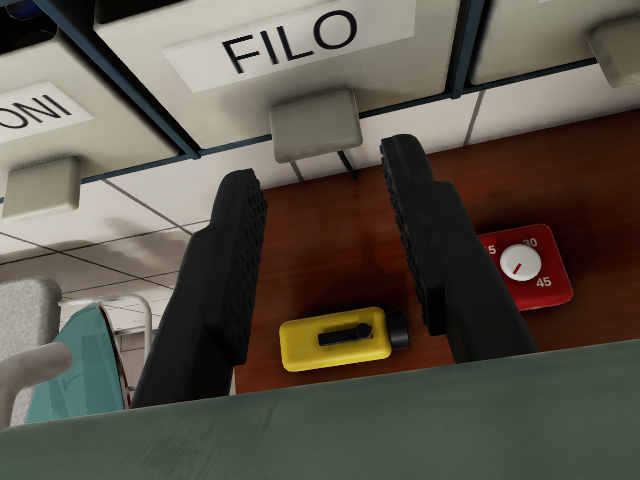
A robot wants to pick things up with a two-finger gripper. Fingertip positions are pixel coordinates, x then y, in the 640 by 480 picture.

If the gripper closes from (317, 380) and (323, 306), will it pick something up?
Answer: Yes

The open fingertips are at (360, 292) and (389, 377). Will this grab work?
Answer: Yes

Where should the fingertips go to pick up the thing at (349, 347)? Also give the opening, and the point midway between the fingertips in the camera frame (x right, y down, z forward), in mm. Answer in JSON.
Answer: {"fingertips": [[339, 304], [351, 375]], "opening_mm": 72, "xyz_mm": [26, 102, 392]}

